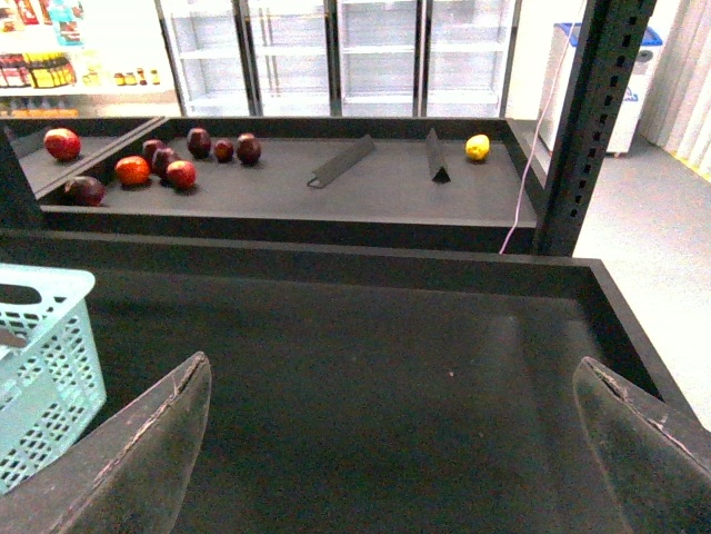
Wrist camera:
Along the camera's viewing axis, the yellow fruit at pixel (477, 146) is 130.4 cm out.
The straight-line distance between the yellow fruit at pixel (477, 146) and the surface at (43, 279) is 113.7 cm.
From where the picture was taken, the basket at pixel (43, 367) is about 47.0 cm away.
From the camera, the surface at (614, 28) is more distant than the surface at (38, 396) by 9.4 cm.
